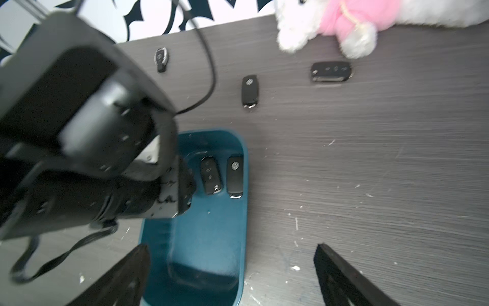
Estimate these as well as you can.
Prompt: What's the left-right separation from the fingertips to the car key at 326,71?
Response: Right by 162 millimetres

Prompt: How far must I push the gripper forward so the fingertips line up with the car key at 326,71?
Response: 282 millimetres

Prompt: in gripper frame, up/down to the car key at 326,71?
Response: Up by 73 millimetres

